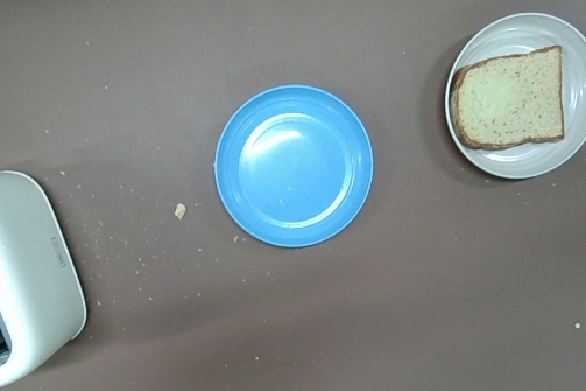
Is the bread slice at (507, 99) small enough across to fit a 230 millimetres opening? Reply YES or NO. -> YES
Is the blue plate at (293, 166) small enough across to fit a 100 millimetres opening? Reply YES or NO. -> NO
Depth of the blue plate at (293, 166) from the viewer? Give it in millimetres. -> 580 millimetres
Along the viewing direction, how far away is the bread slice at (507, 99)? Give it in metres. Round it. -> 0.56 metres
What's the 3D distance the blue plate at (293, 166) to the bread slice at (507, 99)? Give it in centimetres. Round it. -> 28 centimetres
